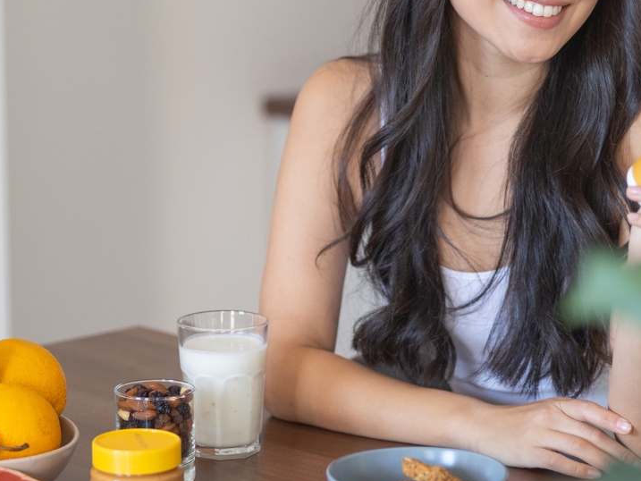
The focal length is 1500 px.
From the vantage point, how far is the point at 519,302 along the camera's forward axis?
1617 millimetres

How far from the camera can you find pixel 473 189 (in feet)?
5.62

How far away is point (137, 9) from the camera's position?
2.93 m

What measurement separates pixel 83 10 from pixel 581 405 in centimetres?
182

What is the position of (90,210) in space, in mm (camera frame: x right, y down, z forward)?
(-450, -59, 2933)

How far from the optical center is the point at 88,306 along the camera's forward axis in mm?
2964

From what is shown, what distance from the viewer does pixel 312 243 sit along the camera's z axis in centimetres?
163

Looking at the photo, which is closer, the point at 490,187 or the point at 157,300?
the point at 490,187

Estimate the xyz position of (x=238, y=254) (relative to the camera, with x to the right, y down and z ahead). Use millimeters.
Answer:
(-176, 30, 3209)

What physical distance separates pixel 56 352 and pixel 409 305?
0.39 m

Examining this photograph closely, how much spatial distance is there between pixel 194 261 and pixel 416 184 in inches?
59.9

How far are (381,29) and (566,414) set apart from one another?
25.5 inches

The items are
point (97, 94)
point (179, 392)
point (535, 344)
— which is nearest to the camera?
point (179, 392)

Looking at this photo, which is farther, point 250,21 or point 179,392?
point 250,21

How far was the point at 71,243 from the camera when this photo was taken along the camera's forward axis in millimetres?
2917

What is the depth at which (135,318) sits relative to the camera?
120 inches

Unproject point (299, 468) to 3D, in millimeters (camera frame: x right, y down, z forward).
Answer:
(-17, 186, 1232)

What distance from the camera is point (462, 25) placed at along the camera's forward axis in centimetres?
172

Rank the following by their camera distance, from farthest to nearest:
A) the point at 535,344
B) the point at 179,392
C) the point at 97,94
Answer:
1. the point at 97,94
2. the point at 535,344
3. the point at 179,392

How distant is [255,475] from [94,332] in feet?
6.05

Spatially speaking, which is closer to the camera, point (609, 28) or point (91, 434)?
point (91, 434)

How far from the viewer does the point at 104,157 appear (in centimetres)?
293

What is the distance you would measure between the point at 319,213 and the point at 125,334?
249 mm
